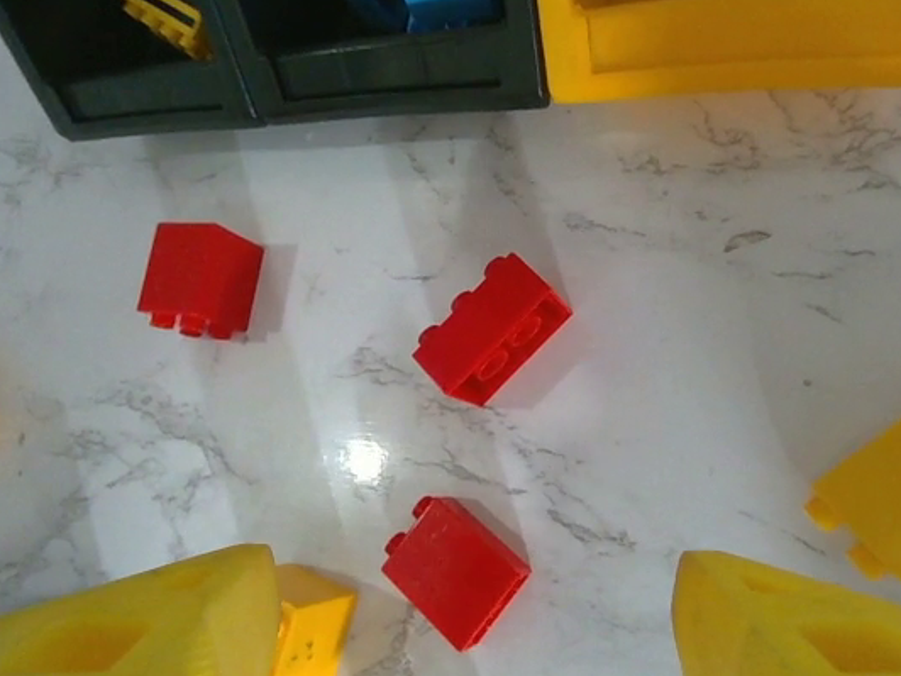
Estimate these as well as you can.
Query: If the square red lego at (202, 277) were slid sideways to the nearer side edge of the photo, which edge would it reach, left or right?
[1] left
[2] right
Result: [1] left
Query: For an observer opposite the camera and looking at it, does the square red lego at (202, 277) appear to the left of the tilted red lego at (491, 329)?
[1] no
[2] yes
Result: [1] no
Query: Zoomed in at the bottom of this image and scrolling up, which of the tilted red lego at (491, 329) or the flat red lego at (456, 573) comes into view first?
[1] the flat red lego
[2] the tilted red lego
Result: [1] the flat red lego
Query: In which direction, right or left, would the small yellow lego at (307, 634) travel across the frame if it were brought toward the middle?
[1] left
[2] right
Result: [2] right
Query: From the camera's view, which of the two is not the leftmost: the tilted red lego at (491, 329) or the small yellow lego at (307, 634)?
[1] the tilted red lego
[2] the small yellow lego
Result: [1] the tilted red lego
